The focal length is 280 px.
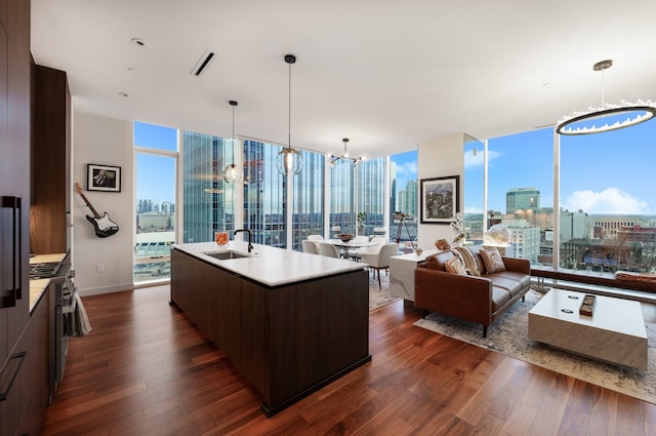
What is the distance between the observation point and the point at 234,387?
2.19 metres

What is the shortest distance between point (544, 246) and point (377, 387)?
4.92 metres

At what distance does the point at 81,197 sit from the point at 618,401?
21.7 feet

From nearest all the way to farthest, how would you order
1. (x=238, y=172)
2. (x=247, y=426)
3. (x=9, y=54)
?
(x=9, y=54), (x=247, y=426), (x=238, y=172)

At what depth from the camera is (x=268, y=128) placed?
5191 millimetres

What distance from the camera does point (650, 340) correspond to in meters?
3.06

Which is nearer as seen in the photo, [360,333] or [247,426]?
[247,426]

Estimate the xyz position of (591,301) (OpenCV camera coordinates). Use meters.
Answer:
(2.93, 0.92, 3.11)

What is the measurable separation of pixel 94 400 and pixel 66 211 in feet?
6.97

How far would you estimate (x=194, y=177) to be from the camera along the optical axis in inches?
221

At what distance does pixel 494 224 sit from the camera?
5859 mm

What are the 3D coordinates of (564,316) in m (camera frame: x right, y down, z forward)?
(2.33, 0.97, 2.77)

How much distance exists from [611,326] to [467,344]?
1.21 metres

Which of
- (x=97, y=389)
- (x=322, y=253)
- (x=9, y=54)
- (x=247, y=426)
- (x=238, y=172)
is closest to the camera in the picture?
(x=9, y=54)

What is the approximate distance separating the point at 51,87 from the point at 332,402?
4.18m

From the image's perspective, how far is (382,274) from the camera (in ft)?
20.4

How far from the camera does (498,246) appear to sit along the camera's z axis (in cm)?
529

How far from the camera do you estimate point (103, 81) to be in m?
3.30

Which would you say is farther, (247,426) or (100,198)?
(100,198)

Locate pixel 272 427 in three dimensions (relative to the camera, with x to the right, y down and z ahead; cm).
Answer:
(-36, 133, 179)

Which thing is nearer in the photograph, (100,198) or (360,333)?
(360,333)

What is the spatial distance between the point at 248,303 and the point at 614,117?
6.16 m

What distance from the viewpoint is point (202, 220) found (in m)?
5.78
